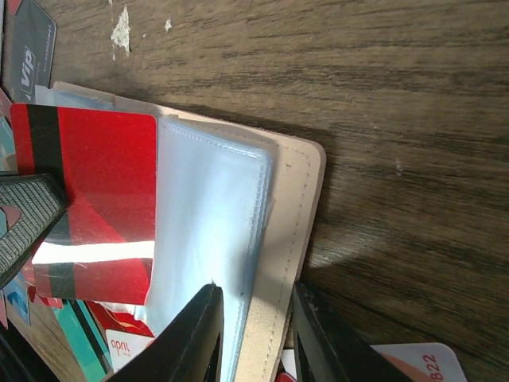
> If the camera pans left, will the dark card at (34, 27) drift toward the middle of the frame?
yes
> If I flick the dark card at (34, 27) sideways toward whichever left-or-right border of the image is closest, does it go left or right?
left
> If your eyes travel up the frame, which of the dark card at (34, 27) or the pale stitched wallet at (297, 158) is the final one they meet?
the dark card
